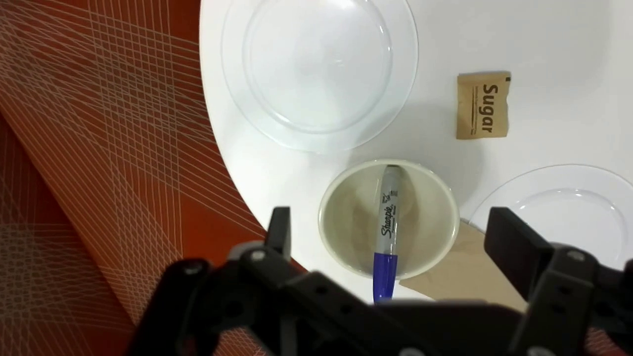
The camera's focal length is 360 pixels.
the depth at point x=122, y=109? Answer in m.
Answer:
0.653
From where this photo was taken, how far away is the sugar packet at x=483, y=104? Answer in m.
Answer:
0.343
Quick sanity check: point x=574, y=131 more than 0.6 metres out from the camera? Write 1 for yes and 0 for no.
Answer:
0
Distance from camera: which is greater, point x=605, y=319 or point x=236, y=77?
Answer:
point x=236, y=77
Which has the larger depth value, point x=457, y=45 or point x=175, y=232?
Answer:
point x=175, y=232
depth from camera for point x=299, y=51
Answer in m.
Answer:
0.342
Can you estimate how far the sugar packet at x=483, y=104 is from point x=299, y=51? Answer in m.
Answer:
0.180
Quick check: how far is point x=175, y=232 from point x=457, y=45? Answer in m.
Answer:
0.628
